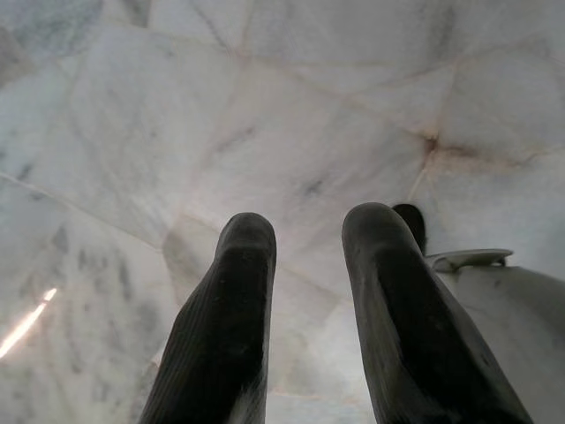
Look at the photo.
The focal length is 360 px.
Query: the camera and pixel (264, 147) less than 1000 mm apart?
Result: Yes.
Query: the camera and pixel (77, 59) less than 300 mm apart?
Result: No.
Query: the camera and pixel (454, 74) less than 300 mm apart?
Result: No.
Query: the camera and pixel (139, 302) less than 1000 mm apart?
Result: Yes.
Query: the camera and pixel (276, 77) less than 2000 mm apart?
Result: Yes.
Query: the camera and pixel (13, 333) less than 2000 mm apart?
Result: Yes.
